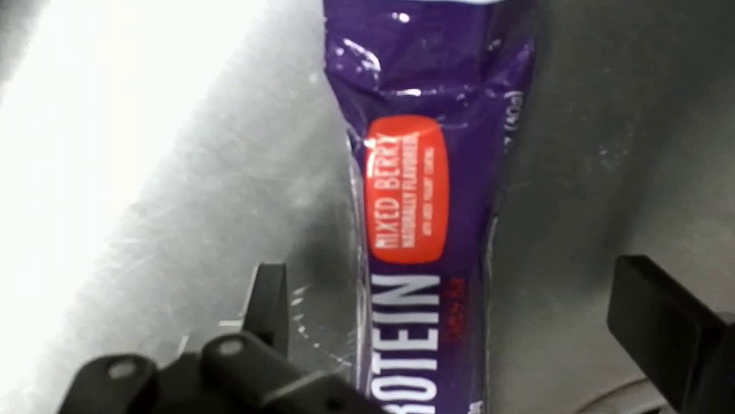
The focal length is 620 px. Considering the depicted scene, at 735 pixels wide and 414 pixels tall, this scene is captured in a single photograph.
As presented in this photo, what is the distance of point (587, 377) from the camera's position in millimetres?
183

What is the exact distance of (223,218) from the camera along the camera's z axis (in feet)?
0.56

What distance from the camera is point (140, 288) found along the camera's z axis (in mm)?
181

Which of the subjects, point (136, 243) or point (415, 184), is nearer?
point (415, 184)

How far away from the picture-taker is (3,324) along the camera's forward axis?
0.19 metres

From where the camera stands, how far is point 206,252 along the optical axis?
0.576 ft

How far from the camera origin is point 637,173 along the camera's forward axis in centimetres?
16.2

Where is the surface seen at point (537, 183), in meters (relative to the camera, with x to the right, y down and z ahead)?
(0.044, -0.006, 0.164)

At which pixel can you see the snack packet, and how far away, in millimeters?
(409,187), 145 millimeters

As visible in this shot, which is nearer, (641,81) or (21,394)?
(641,81)

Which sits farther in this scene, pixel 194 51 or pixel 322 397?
pixel 194 51

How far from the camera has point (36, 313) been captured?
0.18 m

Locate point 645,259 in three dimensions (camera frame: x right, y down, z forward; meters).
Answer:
(0.067, 0.013, 0.154)

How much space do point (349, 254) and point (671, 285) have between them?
0.261 ft

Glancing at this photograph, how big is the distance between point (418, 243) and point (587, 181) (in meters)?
0.05

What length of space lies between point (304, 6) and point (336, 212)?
54mm

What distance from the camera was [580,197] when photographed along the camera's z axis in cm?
16.5

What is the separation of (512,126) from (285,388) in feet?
0.27
